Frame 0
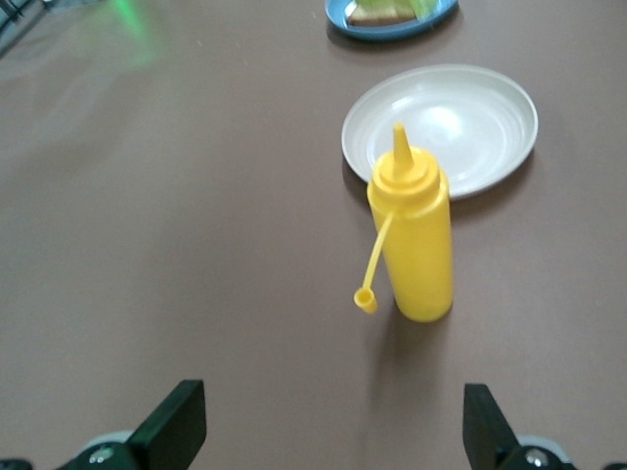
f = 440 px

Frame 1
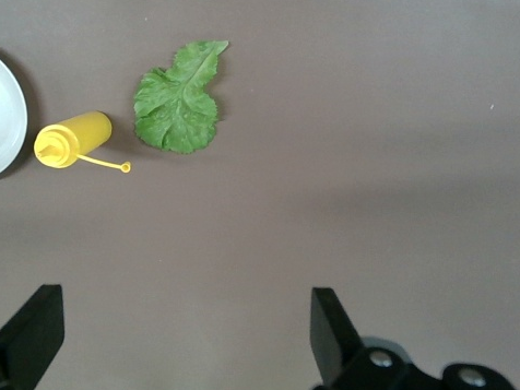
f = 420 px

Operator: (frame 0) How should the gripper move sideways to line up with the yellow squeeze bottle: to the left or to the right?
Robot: right
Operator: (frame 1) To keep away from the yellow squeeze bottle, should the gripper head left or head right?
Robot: right
